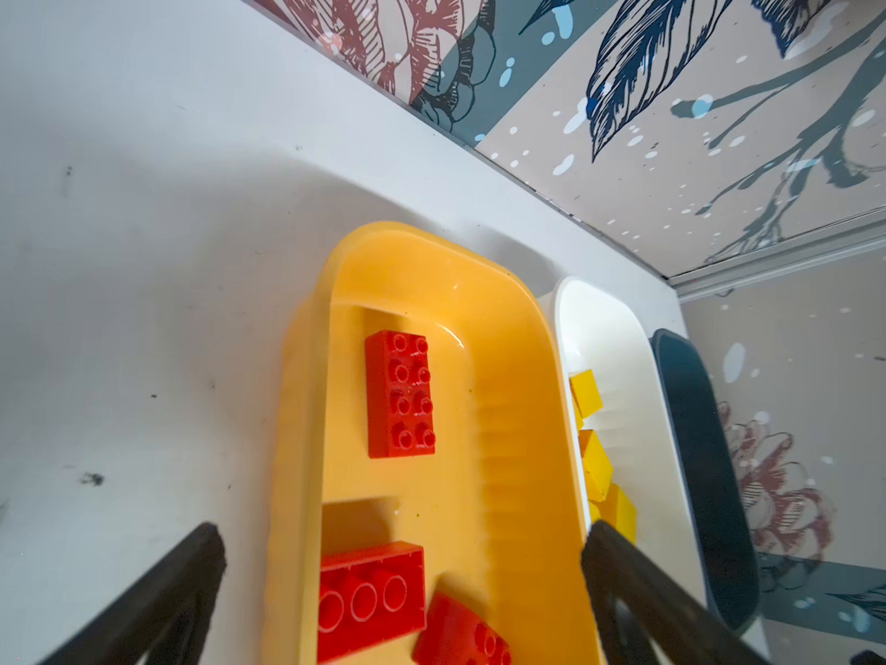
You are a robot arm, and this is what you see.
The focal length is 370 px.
**Question:** To push the yellow brick at (597, 463) away from the red lego at (401, 435), should I put my hand on the right or left side of the yellow brick at (597, 463), as seen from the camera?
**Answer:** left

**Question:** Reading across the image the way English is read, which one comes later, the red lego at (401, 435) or the yellow brick at (597, 463)?
**Answer:** the yellow brick

**Question:** To bring the camera into contact with one of the red lego at (401, 435) or the yellow brick at (597, 463), which needs more travel?
**Answer:** the yellow brick

